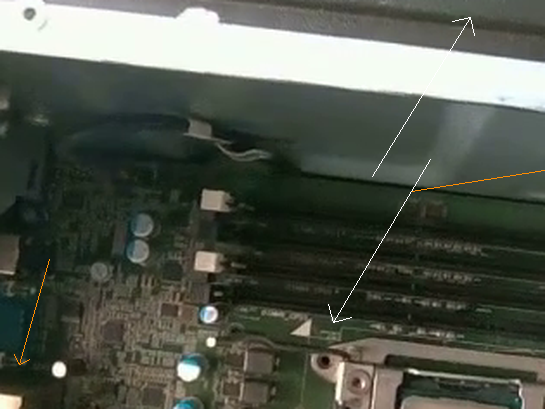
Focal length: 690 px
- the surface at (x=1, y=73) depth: 17 cm
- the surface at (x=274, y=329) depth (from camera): 24 cm
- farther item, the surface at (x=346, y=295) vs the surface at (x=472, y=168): the surface at (x=346, y=295)
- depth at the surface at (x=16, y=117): 20 cm
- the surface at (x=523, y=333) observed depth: 22 cm
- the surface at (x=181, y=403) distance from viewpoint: 23 cm
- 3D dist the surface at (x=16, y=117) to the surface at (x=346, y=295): 11 cm
